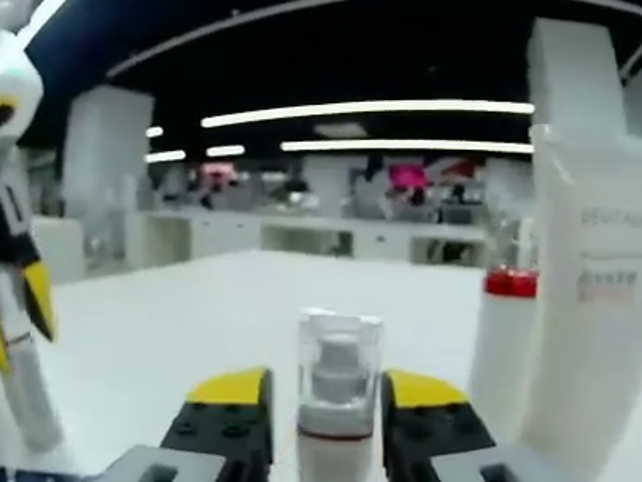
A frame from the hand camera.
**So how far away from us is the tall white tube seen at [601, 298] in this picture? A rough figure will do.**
3 in

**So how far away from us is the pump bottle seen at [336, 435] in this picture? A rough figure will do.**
4 in

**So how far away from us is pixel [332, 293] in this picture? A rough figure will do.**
25 in

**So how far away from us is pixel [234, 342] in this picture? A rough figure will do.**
15 in

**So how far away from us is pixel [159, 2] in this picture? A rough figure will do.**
94 in

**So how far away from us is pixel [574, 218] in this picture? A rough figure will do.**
3 in

